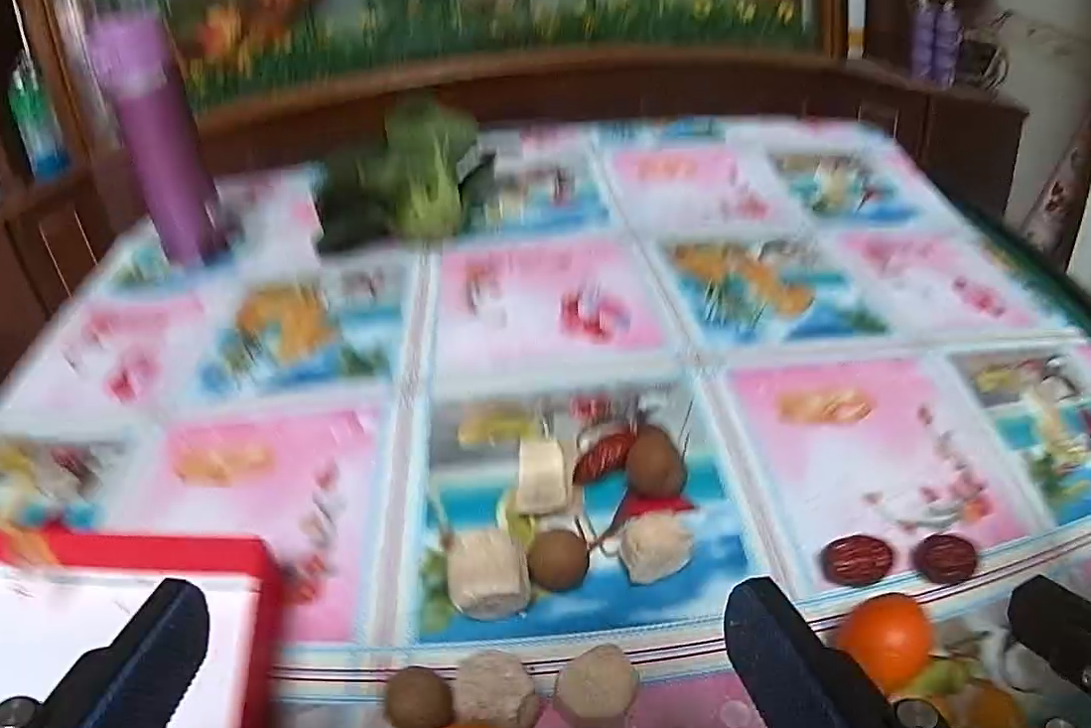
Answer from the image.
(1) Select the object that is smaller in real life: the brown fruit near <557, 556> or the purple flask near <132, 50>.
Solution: the brown fruit
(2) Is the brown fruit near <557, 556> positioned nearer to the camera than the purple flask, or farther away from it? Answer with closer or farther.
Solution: closer
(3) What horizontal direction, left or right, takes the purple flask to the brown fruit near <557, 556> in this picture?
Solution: right
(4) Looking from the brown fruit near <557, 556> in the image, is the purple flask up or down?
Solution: up
